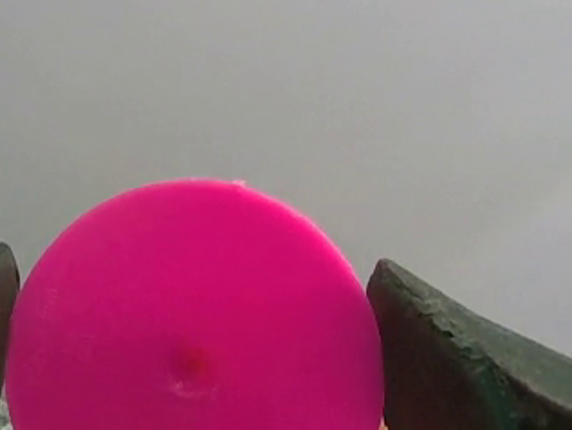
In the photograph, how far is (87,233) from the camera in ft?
0.398

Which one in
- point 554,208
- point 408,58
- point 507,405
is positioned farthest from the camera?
point 554,208

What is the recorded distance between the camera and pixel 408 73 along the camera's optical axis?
28.89 inches

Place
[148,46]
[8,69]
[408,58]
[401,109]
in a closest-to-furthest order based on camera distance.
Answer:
[8,69] → [148,46] → [408,58] → [401,109]

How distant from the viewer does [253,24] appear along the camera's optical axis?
0.615m

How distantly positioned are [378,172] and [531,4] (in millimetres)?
244

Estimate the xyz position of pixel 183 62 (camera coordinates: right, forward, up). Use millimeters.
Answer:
(-92, 618, 136)

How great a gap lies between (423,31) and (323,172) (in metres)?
0.195

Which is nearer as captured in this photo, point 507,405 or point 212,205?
point 507,405

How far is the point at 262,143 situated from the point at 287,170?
6.0 centimetres

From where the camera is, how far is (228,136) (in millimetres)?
712

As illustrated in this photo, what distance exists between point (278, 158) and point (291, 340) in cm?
64.6

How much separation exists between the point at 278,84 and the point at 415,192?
0.297 m

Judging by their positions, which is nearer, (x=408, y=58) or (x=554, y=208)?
(x=408, y=58)

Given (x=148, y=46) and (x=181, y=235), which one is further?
(x=148, y=46)

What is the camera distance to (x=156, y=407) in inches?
4.77

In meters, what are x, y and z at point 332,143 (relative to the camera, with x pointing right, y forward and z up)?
(0.049, 0.778, 0.078)

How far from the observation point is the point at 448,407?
10.5 cm

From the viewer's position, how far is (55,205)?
69.2cm

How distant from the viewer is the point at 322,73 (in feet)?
2.266

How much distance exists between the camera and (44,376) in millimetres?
120

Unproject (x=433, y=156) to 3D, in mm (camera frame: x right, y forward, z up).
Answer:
(172, 861, 70)

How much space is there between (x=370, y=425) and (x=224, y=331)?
1.21 inches
